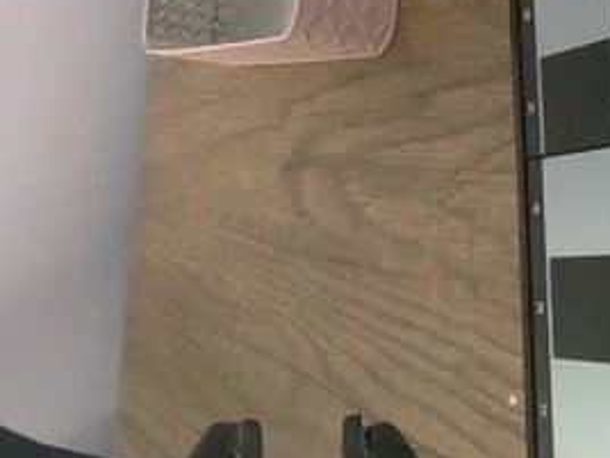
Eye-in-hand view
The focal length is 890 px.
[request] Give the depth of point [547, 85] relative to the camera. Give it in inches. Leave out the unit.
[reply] 11.3
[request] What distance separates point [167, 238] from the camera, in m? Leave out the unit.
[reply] 0.589
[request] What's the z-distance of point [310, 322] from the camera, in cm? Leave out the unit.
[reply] 43.6
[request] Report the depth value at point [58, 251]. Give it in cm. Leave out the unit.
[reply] 67.6
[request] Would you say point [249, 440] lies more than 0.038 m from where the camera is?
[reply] yes
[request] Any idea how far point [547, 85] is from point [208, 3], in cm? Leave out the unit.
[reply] 28.2
